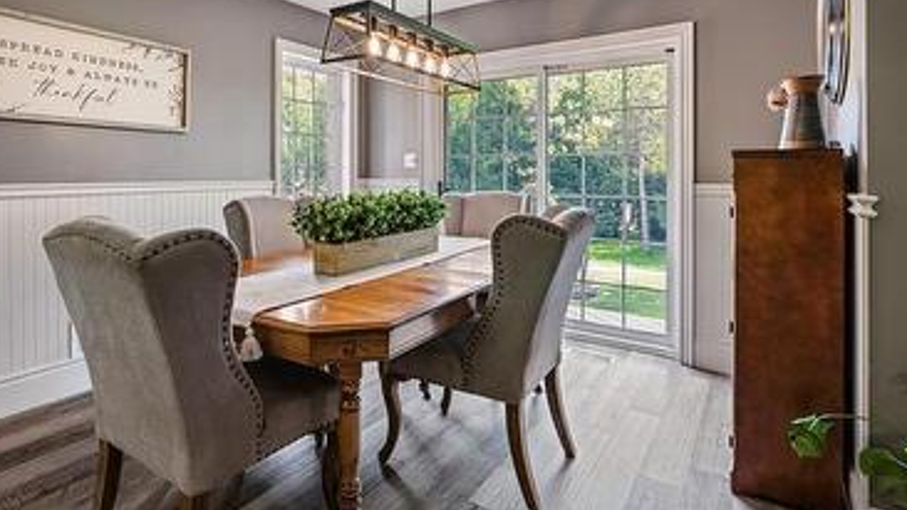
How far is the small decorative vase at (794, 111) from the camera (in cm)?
181.0
